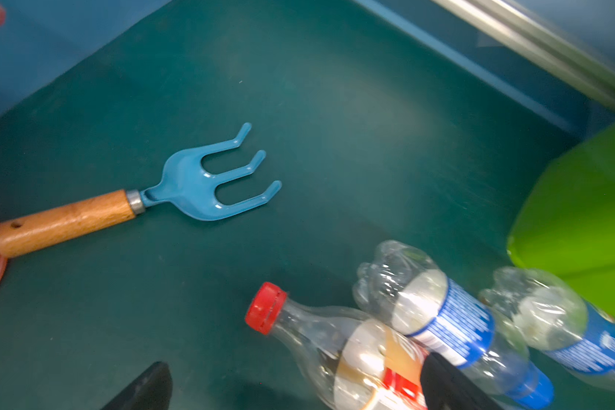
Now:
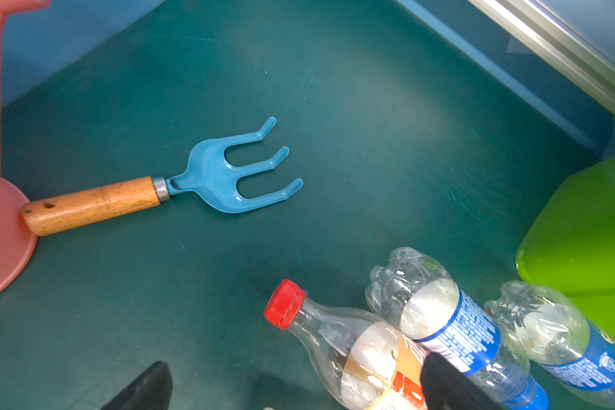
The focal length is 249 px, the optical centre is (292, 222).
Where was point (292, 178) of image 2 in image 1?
[271, 181]
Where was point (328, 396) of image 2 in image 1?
[320, 403]
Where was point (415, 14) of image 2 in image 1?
[386, 19]
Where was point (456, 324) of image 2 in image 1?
[447, 314]
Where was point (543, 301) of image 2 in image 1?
[535, 284]
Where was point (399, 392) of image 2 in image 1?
[389, 389]
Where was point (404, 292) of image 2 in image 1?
[390, 285]
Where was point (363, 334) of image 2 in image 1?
[354, 334]
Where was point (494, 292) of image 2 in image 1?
[486, 280]
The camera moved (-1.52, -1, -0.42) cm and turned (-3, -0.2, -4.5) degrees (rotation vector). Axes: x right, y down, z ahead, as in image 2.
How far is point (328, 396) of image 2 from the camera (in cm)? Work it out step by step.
In image 1: (320, 403)
Lens distortion: small, but non-square pixels can throw off triangulation
Depth by eye ≈ 19.4 cm
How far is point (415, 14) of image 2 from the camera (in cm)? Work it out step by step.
In image 1: (386, 19)
Lens distortion: small, but non-square pixels can throw off triangulation
Depth by eye ≈ 37.1 cm
